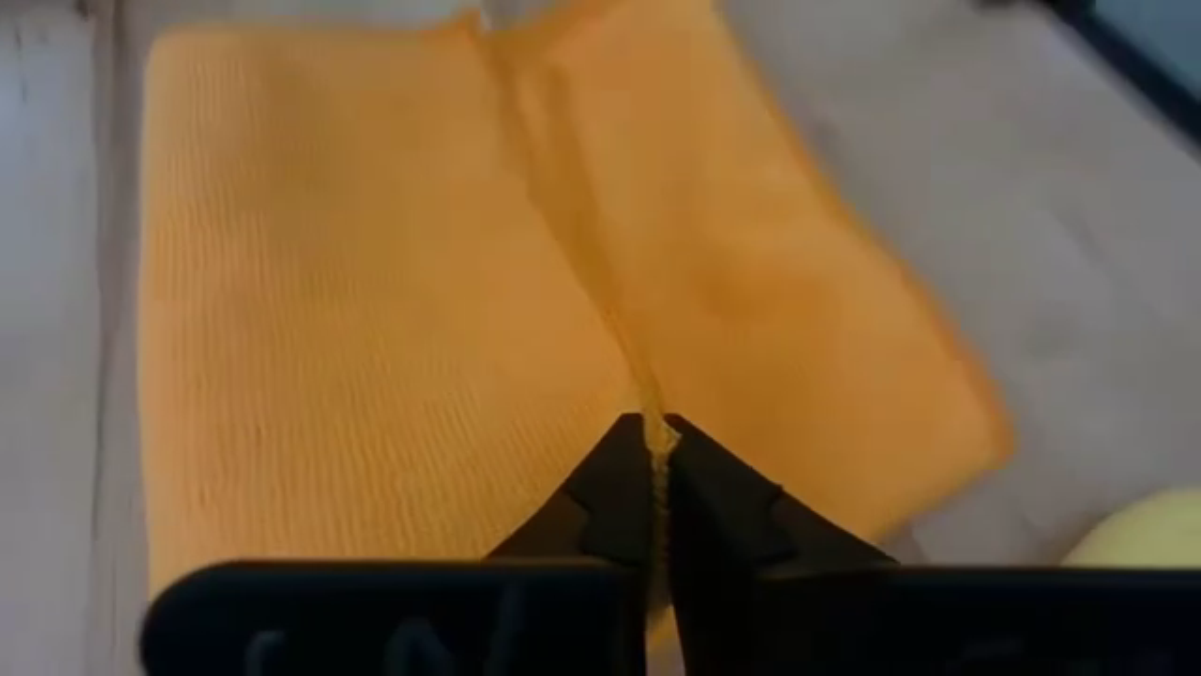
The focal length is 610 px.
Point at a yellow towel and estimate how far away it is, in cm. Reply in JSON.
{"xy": [501, 235], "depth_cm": 16.1}
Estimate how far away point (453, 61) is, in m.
0.192
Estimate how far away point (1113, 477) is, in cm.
14.4
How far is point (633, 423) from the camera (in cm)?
10.0
